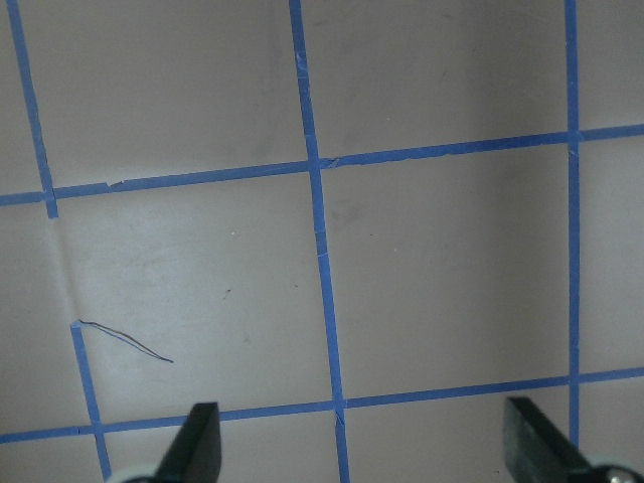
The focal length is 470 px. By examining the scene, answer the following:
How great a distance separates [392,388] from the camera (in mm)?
470

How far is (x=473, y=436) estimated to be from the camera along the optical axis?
481 mm

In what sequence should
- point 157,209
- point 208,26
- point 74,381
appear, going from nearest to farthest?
1. point 208,26
2. point 157,209
3. point 74,381

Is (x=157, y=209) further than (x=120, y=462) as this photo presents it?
No

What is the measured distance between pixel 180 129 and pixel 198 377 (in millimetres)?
241

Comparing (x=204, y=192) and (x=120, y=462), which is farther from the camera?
(x=120, y=462)

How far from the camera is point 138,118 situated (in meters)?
0.419

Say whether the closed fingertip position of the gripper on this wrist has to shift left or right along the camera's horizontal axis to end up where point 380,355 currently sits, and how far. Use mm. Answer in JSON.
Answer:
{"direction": "right", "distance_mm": 44}

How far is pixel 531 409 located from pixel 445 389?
0.357 m

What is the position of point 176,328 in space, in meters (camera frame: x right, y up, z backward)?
(-0.144, -0.085, -0.456)

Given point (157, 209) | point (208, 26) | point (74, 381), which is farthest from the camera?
point (74, 381)

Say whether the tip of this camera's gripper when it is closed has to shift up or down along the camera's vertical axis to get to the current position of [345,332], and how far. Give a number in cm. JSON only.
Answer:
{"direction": "down", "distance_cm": 3.2}

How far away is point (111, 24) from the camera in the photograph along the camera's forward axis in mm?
404

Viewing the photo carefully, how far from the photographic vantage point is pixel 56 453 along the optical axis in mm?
479

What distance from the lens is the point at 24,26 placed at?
0.403 m

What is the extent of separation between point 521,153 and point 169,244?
1.105ft

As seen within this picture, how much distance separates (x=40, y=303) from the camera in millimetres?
449

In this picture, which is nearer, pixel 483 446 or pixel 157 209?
pixel 157 209

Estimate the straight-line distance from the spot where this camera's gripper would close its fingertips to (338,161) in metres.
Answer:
0.298

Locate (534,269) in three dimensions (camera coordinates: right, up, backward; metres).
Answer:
(0.202, -0.026, -0.449)

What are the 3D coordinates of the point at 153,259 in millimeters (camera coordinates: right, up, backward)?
(-161, -17, -443)

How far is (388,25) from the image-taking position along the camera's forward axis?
0.407m

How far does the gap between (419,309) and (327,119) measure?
0.657 ft

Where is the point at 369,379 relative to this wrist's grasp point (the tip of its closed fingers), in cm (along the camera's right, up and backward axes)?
(3.4, -8.1, -30.8)

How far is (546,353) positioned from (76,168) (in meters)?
0.483

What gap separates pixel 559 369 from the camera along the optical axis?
468 mm

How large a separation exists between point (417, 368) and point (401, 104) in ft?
0.837
